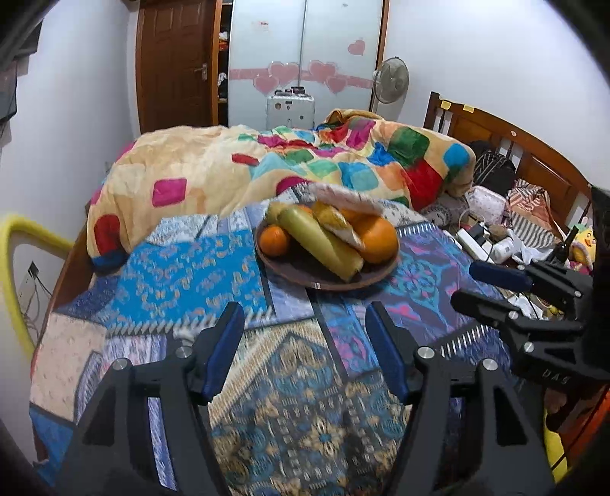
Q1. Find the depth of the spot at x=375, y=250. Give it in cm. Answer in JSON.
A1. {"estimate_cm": 25.7}

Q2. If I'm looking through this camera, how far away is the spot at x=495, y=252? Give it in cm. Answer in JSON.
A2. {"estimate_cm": 58.7}

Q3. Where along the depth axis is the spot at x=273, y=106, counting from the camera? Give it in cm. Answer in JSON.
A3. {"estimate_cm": 147.7}

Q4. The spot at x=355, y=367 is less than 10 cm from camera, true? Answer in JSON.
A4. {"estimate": false}

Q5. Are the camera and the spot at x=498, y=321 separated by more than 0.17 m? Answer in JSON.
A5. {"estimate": false}

